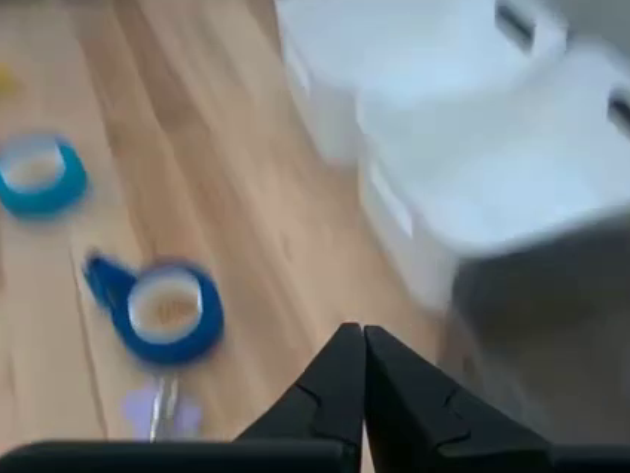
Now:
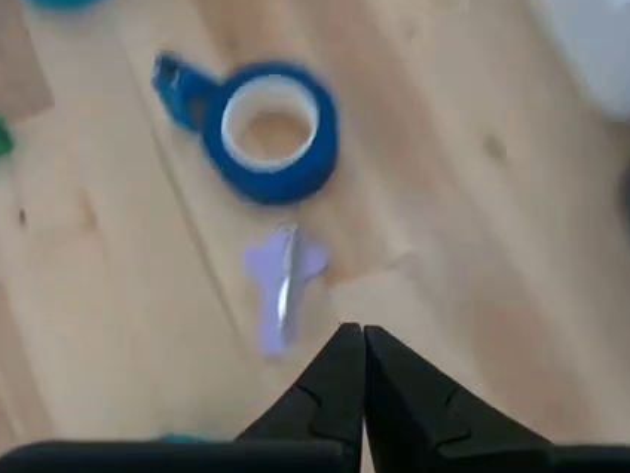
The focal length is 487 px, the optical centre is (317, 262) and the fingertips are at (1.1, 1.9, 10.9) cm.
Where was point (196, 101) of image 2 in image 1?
[113, 287]
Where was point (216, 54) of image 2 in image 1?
[140, 256]
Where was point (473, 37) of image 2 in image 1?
[330, 249]
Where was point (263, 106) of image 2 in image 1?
[166, 293]
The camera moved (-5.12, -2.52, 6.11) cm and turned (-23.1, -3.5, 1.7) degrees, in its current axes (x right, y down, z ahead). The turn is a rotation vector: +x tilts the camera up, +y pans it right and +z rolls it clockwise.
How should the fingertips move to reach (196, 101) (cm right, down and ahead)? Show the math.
In image 1: (113, 287)
Lens distortion: small
Corrected for the turn = (113, 287) rotated by (23.1, 3.5, -1.7) degrees = (134, 91)
Disparity in x = 134 − 196 = -62 px
Pixels from centre = 134 − 317 = -183 px
Depth = (focal length × move right − pixels from centre × move ahead) ÷ disparity = (487 × (-5.12) − (-183) × 6.11) ÷ (-62) = (-2493.44 − (-1118.13)) ÷ (-62) = -1375.31 ÷ (-62) = 22.2 cm
Right of the camera = (x − centre x) × depth ÷ focal length = (196 − 317) × 22.2 ÷ 487 = -5.5 cm
Down from the camera = (y − centre y) × depth ÷ focal length = (101 − 262) × 22.2 ÷ 487 = -7.3 cm
Offset = (right, down, depth) − fingertips = (-5.5, -7.3, 22.2) − (1.1, 1.9, 10.9) = (-6.6, -9.2, 11.3) cm
Would closing now pinch that exact spot? no
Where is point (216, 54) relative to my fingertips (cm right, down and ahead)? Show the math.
In image 1: (140, 256)
Lens distortion: small
Corrected for the turn = (140, 256) rotated by (23.1, 3.5, -1.7) degrees = (156, 55)
Disparity in x = 156 − 216 = -60 px
Pixels from centre = 156 − 317 = -161 px
Depth = (focal length × move right − pixels from centre × move ahead) ÷ disparity = (487 × (-5.12) − (-161) × 6.11) ÷ (-60) = (-2493.44 − (-983.71)) ÷ (-60) = -1509.73 ÷ (-60) = 25.2 cm
Right of the camera = (x − centre x) × depth ÷ focal length = (216 − 317) × 25.2 ÷ 487 = -5.2 cm
Down from the camera = (y − centre y) × depth ÷ focal length = (54 − 262) × 25.2 ÷ 487 = -10.8 cm
Offset = (right, down, depth) − fingertips = (-5.2, -10.8, 25.2) − (1.1, 1.9, 10.9) = (-6.3, -12.7, 14.3) cm
Would closing now pinch that exact spot? no
